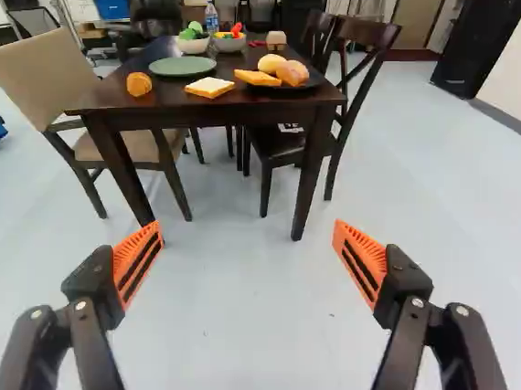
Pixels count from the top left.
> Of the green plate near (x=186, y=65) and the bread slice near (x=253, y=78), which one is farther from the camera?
I think the green plate.
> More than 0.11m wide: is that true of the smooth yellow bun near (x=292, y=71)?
no
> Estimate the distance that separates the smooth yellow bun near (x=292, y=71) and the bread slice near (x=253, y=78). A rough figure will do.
Best guess: 0.12m.
